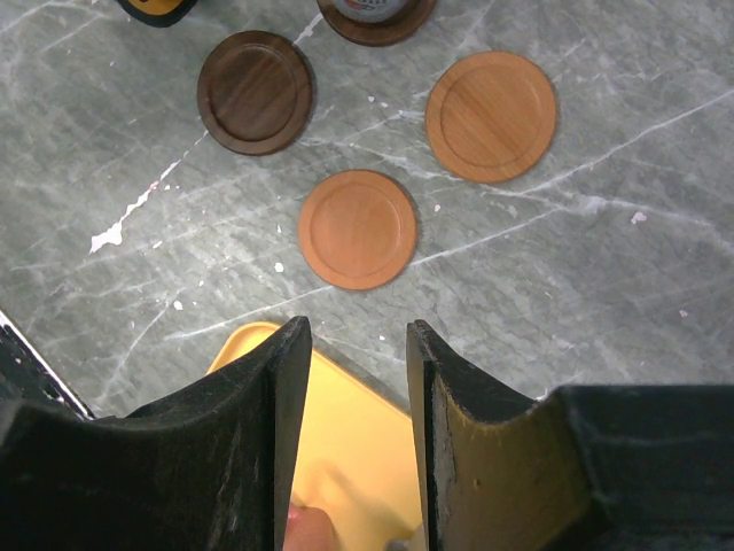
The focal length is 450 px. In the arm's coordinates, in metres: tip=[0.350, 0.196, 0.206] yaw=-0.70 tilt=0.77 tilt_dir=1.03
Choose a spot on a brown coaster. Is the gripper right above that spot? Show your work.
Brown coaster: at (490, 111)
Going straight down, the gripper lands at: (410, 264)
Gap right in the picture ≈ 0.055 m
Gap up in the picture ≈ 0.109 m
Picture right, in the arm's axes = (cos(yaw), sin(yaw)) = (cos(-0.70), sin(-0.70)) = (0.765, -0.644)
Picture up, in the arm's axes = (-sin(yaw), cos(yaw)) = (0.644, 0.765)
Move = gap right × picture right + gap up × picture up = 0.055 × (0.765, -0.644) + 0.109 × (0.644, 0.765) = (0.112, 0.048) m
Target = tip + move = (0.350, 0.196) + (0.112, 0.048) = (0.462, 0.244) m
Length of the move = √(0.112² + 0.048²) = 0.122 m
Lined up (within 0.02 m)? 0.122 ≥ 0.02, so no
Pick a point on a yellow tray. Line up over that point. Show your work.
Yellow tray: at (356, 464)
Going straight down, the gripper lands at: (410, 264)
Gap right in the picture ≈ -0.041 m
Gap up in the picture ≈ -0.165 m
Picture right, in the arm's axes = (cos(yaw), sin(yaw)) = (cos(-0.70), sin(-0.70)) = (0.765, -0.644)
Picture up, in the arm's axes = (-sin(yaw), cos(yaw)) = (0.644, 0.765)
Move = gap right × picture right + gap up × picture up = -0.041 × (0.765, -0.644) + (-0.165) × (0.644, 0.765) = (-0.138, -0.100) m
Target = tip + move = (0.350, 0.196) + (-0.138, -0.100) = (0.212, 0.096) m
Length of the move = √((-0.138)² + (-0.100)²) = 0.170 m
Lined up before moving (within 0.02 m)? 0.170 ≥ 0.02, so no
